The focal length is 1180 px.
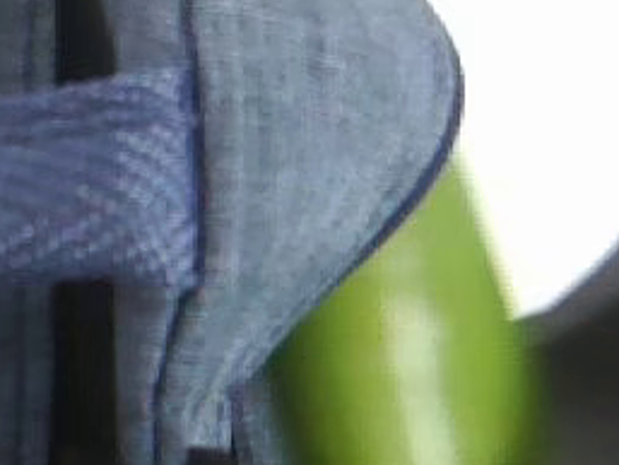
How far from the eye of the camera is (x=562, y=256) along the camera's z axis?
0.477 metres

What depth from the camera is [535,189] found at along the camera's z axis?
47.3cm

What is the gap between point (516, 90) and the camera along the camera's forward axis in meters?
0.470

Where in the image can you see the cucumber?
[417, 386]

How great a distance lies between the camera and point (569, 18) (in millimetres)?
494

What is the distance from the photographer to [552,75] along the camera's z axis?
48.4 cm
